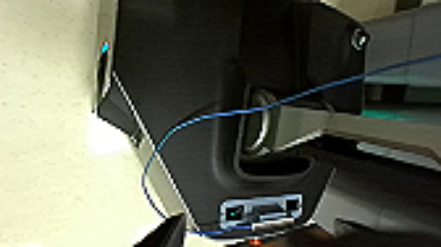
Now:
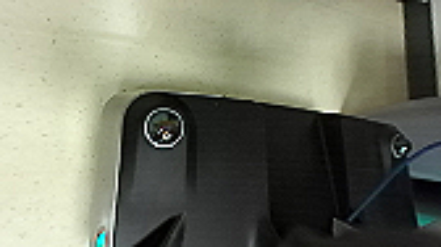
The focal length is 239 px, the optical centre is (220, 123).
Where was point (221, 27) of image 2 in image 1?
out of view
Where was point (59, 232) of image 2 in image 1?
[65, 84]
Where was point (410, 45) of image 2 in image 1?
out of view
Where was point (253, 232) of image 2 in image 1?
[224, 66]
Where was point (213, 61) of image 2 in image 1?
out of view
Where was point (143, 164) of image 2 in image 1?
out of view
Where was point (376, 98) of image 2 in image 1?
hidden
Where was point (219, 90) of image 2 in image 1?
out of view
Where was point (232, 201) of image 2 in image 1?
[209, 39]
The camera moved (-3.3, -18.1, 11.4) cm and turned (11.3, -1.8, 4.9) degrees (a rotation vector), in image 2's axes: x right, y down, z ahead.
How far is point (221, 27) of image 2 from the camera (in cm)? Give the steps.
In image 1: out of view, so can't triangulate
Depth by eye ≈ 72.2 cm
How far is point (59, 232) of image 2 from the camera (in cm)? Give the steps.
In image 1: (65, 84)
Lens distortion: small
With the camera's turn undone = (65, 84) rotated by (-11.3, 1.8, -4.9) degrees = (76, 144)
Disparity in y = 144 − 232 = -88 px
Pixels from centre = 144 − 123 = 21 px
Depth = (focal length × move down − pixels from centre × move ahead) / disparity = (239 × (-18.1) − 21 × 11.4) / (-88) = (-4325.9 − 239.4) / (-88) = -4565.3 / (-88) = 51.9 cm
